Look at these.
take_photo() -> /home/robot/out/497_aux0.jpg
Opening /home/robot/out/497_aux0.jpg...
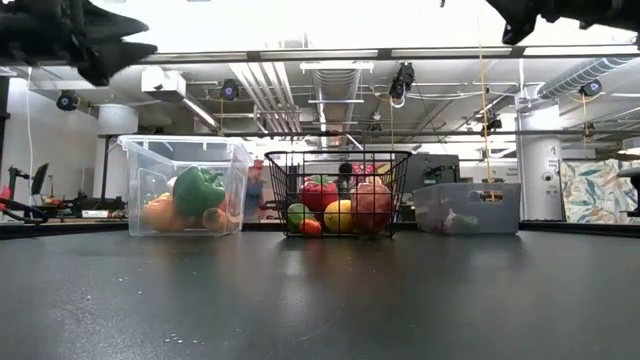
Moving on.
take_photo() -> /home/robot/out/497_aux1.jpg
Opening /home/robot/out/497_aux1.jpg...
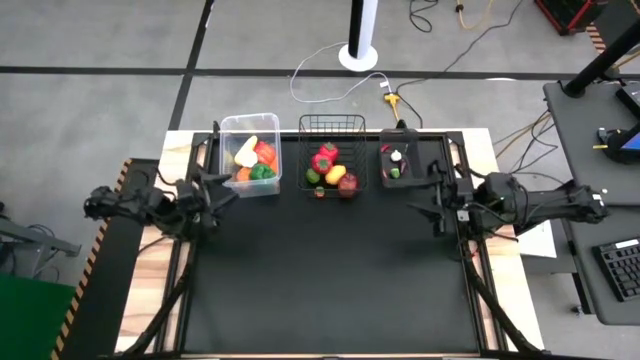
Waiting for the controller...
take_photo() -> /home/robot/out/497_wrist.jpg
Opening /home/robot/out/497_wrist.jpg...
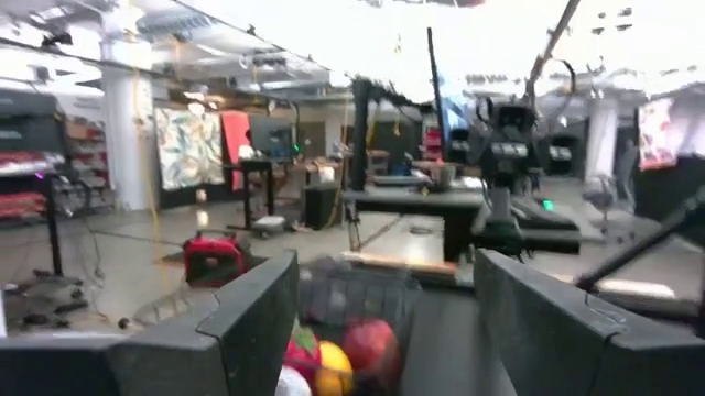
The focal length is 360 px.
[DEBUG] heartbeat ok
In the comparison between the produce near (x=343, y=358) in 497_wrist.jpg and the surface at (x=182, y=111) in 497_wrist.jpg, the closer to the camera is the produce near (x=343, y=358) in 497_wrist.jpg.
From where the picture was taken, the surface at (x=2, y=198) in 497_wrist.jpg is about 2.46 m away.
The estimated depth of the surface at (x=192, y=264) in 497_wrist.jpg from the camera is 3.02 m.
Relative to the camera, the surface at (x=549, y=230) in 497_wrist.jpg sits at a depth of 1.08 m.
